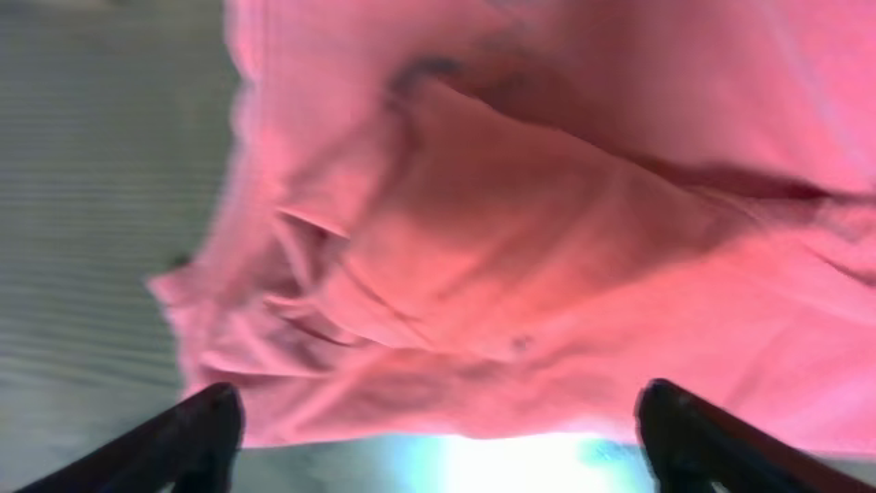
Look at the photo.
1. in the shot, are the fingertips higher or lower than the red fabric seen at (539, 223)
Lower.
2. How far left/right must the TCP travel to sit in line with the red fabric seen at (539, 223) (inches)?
Right: 1.4 inches.
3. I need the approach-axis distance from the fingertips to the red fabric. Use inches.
2.8 inches.
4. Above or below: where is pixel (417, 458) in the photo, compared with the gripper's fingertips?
Below.
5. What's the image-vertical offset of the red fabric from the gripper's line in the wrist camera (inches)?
Up: 0.4 inches.
